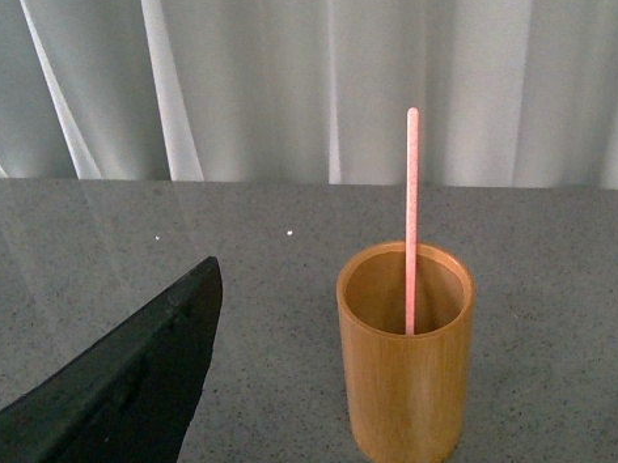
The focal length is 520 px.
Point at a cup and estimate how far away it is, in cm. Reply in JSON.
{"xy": [406, 381], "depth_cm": 29.6}
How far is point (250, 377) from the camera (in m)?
0.411
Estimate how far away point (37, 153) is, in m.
0.671
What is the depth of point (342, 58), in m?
0.563
